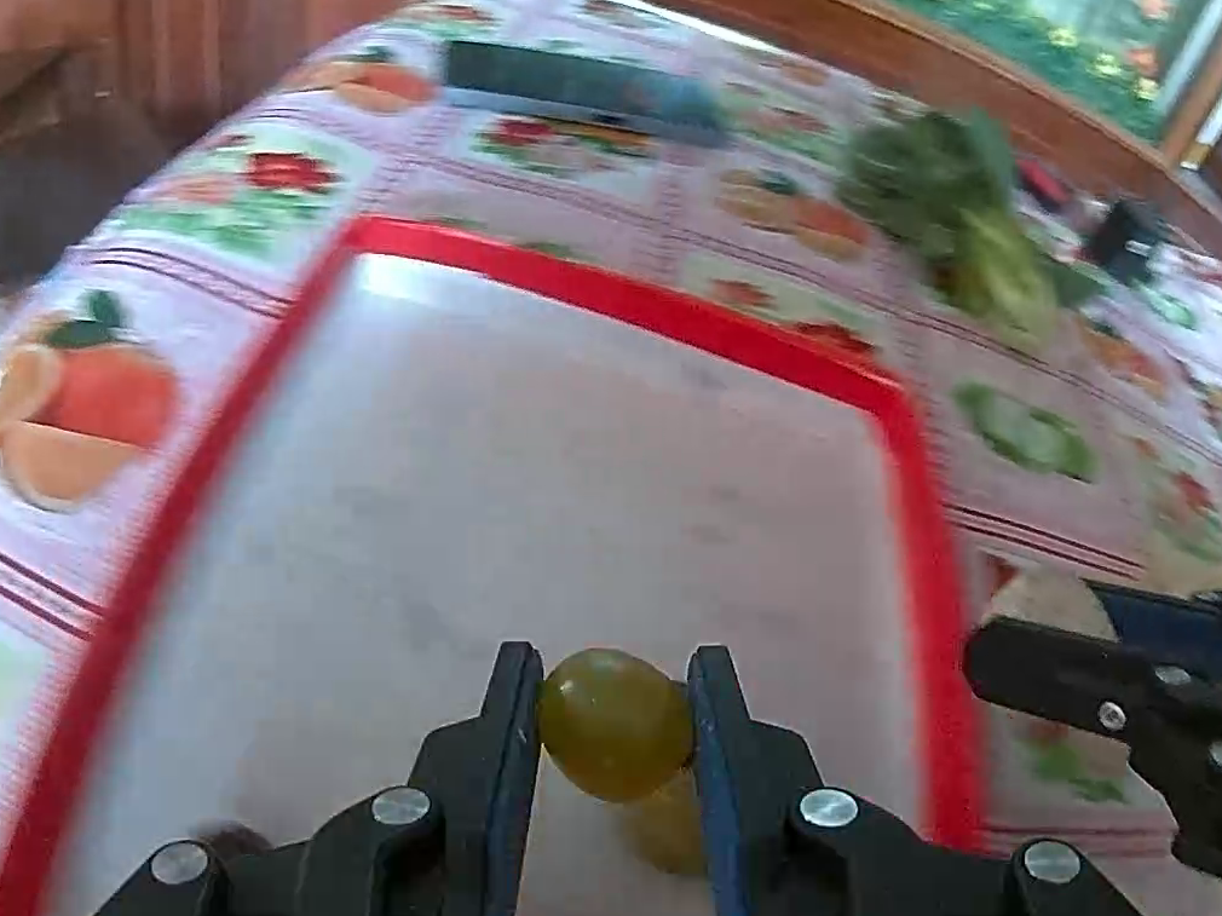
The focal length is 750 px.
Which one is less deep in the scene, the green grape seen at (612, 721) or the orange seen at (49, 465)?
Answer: green grape
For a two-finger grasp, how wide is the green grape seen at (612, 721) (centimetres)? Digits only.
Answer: 2.5
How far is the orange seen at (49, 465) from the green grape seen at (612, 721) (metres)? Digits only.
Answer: 0.171
